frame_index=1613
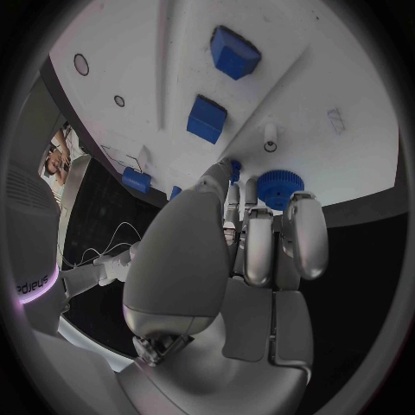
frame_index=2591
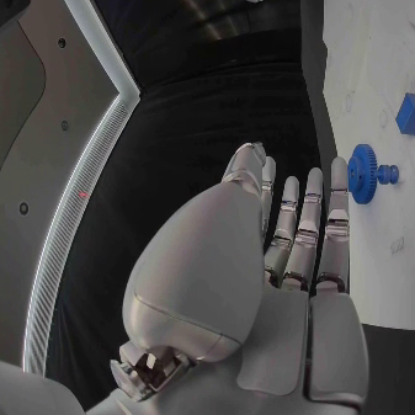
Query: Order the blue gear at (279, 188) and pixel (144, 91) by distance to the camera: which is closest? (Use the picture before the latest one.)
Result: Pixel (144, 91).
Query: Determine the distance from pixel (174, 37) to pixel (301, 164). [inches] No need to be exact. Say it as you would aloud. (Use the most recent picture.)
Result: Forty-four inches.
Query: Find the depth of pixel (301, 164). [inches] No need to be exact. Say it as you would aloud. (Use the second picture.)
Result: Twenty-three inches.
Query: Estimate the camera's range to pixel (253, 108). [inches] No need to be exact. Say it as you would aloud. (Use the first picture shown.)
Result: Two inches.
